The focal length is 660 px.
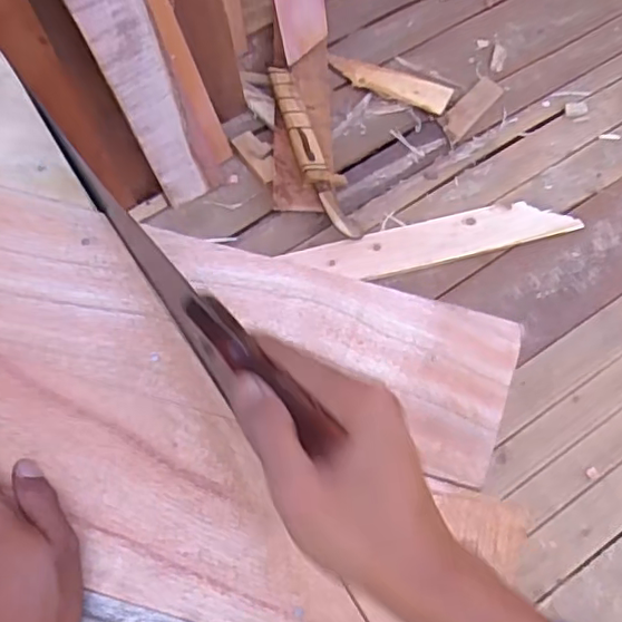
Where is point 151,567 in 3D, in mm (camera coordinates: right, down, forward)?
(-94, 152, 390)

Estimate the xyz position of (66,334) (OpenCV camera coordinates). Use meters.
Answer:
(-0.165, 0.016, 0.446)

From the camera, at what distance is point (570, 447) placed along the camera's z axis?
1196 mm

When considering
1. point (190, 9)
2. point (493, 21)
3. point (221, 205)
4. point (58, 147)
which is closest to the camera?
point (58, 147)

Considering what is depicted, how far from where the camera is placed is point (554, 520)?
1.151 m

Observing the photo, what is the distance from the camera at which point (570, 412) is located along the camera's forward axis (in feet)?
4.004

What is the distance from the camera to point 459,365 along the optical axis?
0.446m

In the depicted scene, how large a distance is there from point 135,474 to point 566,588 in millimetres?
945

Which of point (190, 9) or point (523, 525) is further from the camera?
point (190, 9)

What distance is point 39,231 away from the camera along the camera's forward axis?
1.563ft

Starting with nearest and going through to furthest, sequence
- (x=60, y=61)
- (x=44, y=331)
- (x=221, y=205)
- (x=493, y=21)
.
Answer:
(x=44, y=331)
(x=60, y=61)
(x=221, y=205)
(x=493, y=21)

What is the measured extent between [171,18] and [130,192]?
35.1cm

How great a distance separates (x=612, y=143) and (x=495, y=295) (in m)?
0.504

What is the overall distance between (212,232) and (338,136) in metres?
0.358

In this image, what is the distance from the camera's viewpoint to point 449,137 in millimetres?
1477

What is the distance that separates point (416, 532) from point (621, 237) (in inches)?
50.27

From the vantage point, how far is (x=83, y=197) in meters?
0.490

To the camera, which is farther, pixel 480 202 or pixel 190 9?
pixel 480 202

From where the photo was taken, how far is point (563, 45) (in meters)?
1.600

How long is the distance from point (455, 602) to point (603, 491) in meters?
1.032

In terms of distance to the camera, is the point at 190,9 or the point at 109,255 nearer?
the point at 109,255

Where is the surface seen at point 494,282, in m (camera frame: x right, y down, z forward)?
(0.367, -0.057, 1.322)

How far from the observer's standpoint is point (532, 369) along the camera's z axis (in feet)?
4.064
